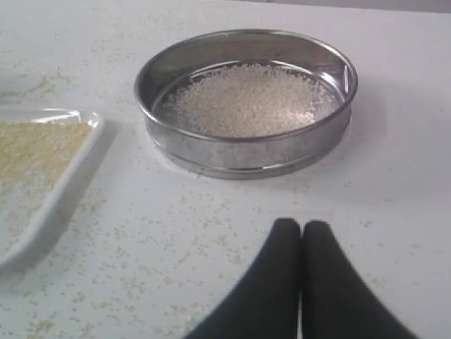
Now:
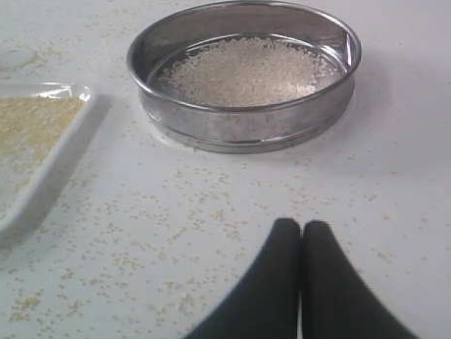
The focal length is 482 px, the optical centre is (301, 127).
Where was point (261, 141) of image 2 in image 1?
[262, 169]
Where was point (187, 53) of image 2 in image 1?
[191, 79]
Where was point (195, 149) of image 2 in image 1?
[199, 175]
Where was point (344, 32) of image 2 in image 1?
[342, 62]
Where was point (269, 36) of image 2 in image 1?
[269, 63]
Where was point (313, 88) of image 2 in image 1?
[311, 116]
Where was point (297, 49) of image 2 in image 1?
[296, 76]
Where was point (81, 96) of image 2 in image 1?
[90, 122]
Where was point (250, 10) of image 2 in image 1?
[251, 38]
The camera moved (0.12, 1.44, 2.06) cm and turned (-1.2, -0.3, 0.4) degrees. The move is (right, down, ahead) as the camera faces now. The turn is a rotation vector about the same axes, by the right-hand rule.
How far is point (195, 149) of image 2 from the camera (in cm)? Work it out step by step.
Same point in image 1: (199, 175)
Lens distortion: small
Without the rotation = (199, 175) rotated by (1.2, 0.3, -0.4) degrees = (202, 165)
Shift in y = 165 − 149 = 16 px
Pixels from centre = 165 − 127 = 38 px
Depth = (focal length × move down − pixels from centre × move ahead) / shift = (482 × 1.44 − 38 × 2.06) / 16 = (694.08 − 78.28) / 16 = 615.8 / 16 = 38.5 cm
